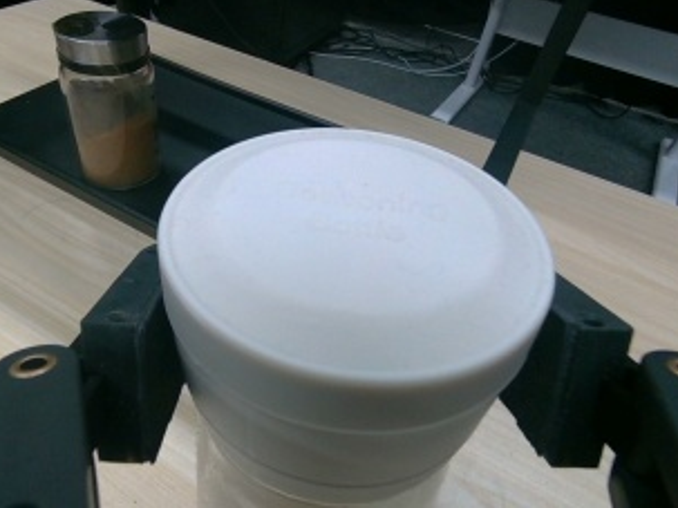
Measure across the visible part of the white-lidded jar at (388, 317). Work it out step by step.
Physical size ≈ 5.2 cm
Endpoints: (168, 317), (544, 317)
Apparent size = 544 - 168 = 376 px
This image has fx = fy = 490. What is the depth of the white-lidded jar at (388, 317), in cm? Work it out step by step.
Depth = focal length · physical size / apparent size = 490 · 5.2 / 376 = 6.8 cm
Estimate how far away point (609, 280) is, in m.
0.393
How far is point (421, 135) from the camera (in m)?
0.542
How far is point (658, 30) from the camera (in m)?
1.351
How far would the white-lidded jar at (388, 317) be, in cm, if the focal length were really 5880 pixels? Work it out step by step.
Depth = focal length · physical size / apparent size = 5880 · 5.2 / 376 = 81.3 cm
